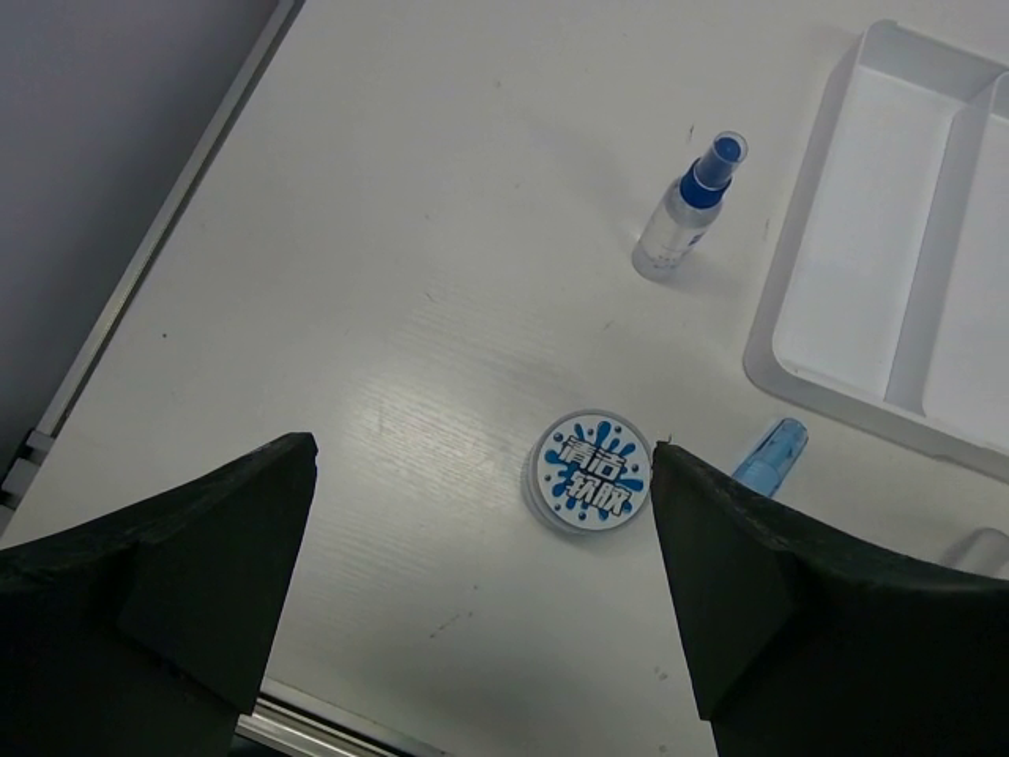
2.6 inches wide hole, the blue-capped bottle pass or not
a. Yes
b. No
a.
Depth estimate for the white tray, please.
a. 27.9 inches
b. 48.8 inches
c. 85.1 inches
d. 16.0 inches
d.
